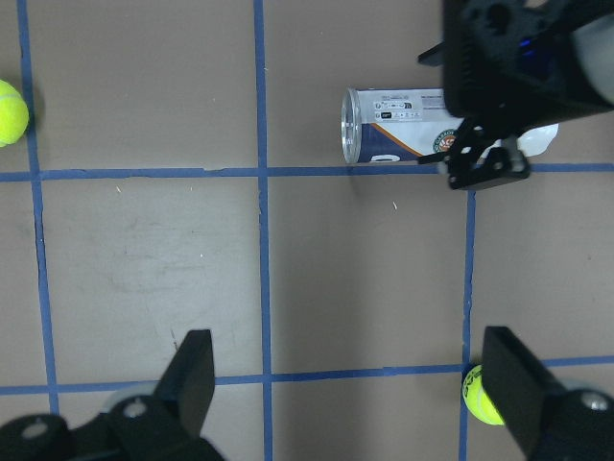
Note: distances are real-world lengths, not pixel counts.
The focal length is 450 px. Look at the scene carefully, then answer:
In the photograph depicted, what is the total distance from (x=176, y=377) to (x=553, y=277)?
1.744 ft

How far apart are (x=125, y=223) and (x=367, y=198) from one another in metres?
0.266

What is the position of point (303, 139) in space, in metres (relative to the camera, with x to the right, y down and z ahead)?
(-0.012, -0.097, 0.489)

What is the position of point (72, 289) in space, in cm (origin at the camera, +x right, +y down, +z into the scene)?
(-26.3, 6.6, 48.6)

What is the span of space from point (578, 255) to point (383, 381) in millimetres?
279

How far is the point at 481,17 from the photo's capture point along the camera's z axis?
9.05 inches

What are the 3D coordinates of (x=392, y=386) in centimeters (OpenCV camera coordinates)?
(9.3, 18.8, 53.5)

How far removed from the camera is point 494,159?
0.323 metres

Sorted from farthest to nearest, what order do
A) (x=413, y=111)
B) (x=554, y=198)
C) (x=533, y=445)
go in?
1. (x=554, y=198)
2. (x=413, y=111)
3. (x=533, y=445)

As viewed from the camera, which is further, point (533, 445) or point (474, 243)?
point (474, 243)

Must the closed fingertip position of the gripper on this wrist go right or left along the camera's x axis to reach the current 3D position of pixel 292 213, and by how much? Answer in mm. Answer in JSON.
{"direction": "left", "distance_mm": 37}

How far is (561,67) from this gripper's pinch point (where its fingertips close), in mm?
188

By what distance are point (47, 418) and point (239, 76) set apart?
429 mm

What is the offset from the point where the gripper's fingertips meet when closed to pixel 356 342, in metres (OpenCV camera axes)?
(0.037, 0.094, 0.365)

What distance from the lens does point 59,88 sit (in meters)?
0.459

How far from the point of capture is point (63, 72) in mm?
457

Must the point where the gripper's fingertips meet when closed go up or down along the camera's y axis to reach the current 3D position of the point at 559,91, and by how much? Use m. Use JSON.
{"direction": "up", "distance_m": 0.112}

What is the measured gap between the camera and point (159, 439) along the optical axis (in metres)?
0.085

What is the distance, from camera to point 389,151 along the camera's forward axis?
432 mm

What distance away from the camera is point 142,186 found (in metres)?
0.479

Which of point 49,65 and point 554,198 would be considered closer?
point 49,65

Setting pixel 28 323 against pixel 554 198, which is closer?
pixel 28 323

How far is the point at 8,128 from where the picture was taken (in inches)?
16.83

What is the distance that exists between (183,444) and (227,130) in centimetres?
43.0

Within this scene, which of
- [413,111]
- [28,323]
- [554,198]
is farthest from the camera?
[554,198]

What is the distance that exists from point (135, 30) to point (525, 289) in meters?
0.520

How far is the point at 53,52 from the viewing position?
45.4 centimetres
